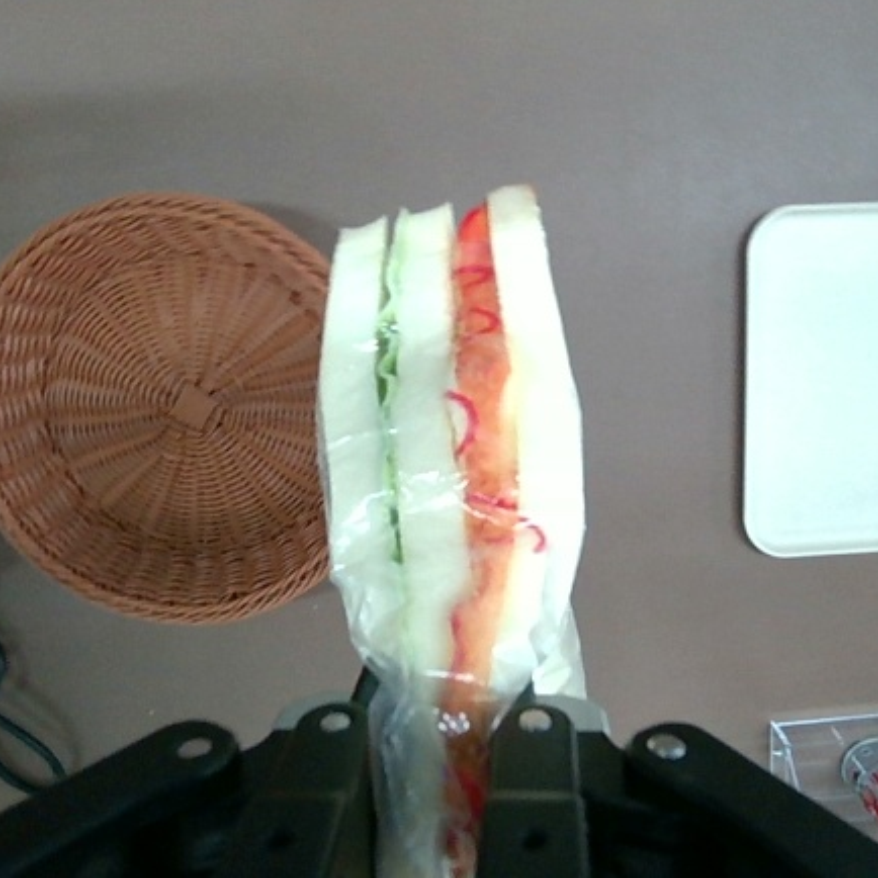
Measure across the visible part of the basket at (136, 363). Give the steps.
Actual span ~ 28.4 cm
Edges: (140, 195), (140, 616)
Span in the image = 616 - 195 = 421 px
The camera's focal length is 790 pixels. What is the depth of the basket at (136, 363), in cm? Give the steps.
Distance from the camera = focal length * actual span / span in the image = 790 * 28.4 / 421 = 53.3 cm
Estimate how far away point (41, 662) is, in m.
0.60
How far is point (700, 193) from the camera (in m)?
0.56
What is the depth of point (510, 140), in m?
0.55
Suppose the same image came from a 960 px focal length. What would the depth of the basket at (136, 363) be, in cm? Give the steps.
Distance from the camera = focal length * actual span / span in the image = 960 * 28.4 / 421 = 64.8 cm
